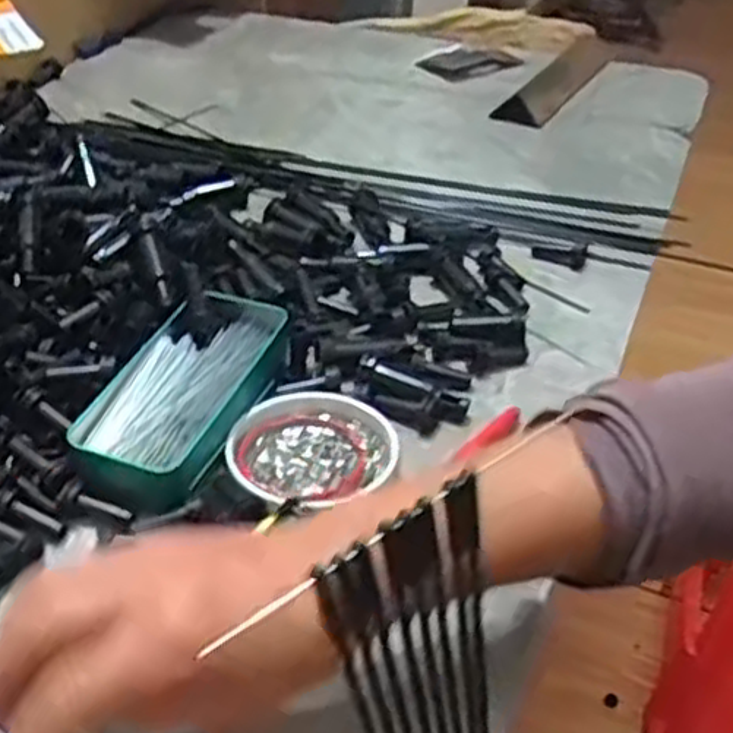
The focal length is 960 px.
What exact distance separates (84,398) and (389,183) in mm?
383

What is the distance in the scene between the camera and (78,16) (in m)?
1.045

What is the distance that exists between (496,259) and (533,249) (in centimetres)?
5.3

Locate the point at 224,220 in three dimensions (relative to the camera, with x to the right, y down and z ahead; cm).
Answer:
(-10.5, -10.8, 71.8)

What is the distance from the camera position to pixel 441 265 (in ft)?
2.209

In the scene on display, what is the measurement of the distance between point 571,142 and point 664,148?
8.6 centimetres

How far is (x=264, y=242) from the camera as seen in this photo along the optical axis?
698 millimetres

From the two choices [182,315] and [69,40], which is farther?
[69,40]

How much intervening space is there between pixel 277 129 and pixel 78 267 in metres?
0.356

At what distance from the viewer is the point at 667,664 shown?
51.23 inches

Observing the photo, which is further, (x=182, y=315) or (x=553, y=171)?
(x=553, y=171)

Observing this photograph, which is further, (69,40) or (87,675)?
(69,40)

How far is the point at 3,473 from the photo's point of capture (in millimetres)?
480

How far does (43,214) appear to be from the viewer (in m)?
0.640

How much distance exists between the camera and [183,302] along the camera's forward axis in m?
0.594

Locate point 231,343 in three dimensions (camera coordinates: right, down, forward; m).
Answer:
(-0.080, -0.014, 0.574)

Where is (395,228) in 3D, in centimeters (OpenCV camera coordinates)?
(2.1, -10.0, 71.9)

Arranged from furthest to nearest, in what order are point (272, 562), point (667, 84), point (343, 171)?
1. point (667, 84)
2. point (343, 171)
3. point (272, 562)

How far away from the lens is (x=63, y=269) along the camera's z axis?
619 mm

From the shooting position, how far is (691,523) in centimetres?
37.2

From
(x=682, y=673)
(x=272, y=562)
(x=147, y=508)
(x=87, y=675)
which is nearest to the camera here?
(x=87, y=675)

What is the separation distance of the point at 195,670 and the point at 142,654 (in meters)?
0.018

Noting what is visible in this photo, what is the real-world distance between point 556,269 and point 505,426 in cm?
20.2
